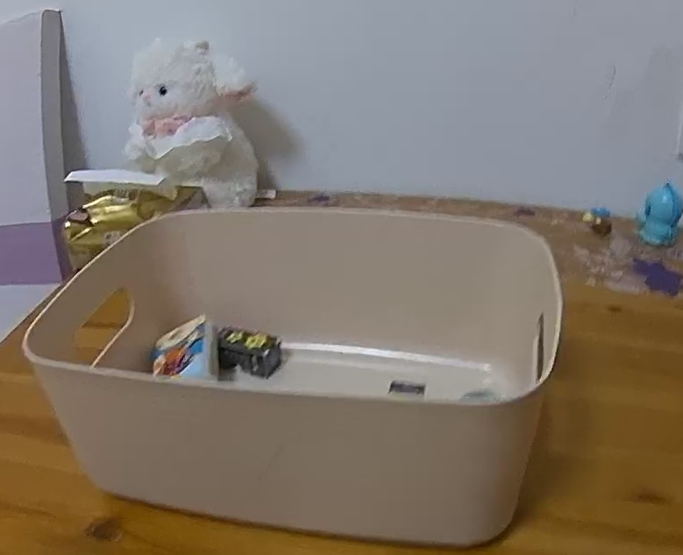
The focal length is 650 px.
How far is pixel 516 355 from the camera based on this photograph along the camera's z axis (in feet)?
1.465

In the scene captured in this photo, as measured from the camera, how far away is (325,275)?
0.484 meters

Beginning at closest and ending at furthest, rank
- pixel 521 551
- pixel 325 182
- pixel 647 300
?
pixel 521 551 → pixel 647 300 → pixel 325 182

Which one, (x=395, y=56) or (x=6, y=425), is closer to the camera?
(x=6, y=425)

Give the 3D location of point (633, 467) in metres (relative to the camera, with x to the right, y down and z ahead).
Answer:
(0.190, 0.117, 0.385)

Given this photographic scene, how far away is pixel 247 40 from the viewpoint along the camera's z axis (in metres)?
0.768

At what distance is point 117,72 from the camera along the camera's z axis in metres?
0.823

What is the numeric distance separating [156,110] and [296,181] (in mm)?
210

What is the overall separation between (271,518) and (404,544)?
76 millimetres

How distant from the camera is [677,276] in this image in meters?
0.616

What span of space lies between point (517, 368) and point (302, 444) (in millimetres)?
201

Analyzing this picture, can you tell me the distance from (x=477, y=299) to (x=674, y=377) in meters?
0.176

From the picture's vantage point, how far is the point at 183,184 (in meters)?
0.720

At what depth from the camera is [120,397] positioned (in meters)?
0.314

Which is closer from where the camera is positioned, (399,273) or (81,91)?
(399,273)

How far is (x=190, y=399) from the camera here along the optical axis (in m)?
0.300

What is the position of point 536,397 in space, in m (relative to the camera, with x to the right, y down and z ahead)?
(0.087, 0.052, 0.280)

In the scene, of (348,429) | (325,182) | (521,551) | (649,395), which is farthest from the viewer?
(325,182)

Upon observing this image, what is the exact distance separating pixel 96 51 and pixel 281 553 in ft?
2.385

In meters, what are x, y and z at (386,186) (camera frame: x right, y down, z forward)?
(0.054, -0.115, 0.816)

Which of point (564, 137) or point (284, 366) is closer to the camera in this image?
point (284, 366)

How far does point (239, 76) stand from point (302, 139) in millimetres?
136

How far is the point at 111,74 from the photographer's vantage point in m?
0.827
